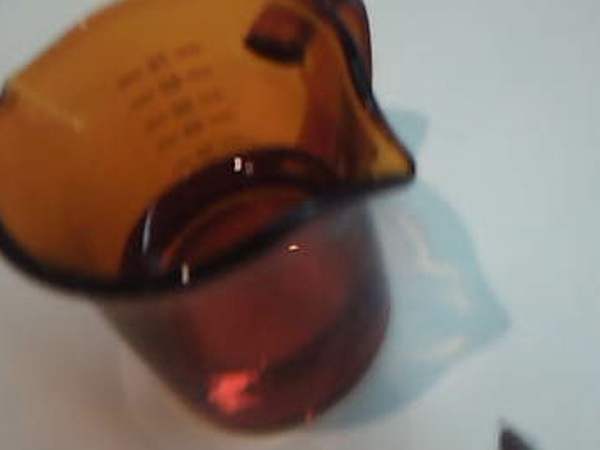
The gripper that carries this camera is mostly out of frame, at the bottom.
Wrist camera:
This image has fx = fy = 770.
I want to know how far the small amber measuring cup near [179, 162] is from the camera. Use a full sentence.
Seen from the camera, the small amber measuring cup near [179, 162] lies at a depth of 15.2cm.
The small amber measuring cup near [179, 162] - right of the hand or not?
no
